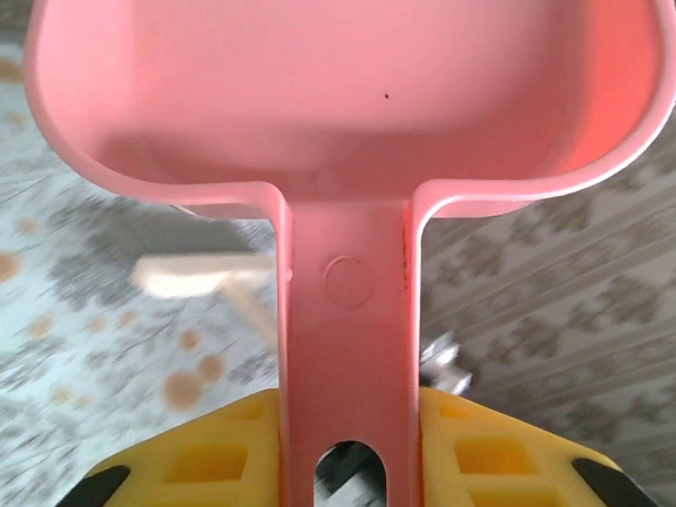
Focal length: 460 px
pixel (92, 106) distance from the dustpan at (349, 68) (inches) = 2.5
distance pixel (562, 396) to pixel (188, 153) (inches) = 27.0
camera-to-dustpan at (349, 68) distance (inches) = 4.7
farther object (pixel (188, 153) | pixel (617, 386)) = pixel (617, 386)
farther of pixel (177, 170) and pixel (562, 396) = pixel (562, 396)
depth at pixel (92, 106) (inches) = 4.2
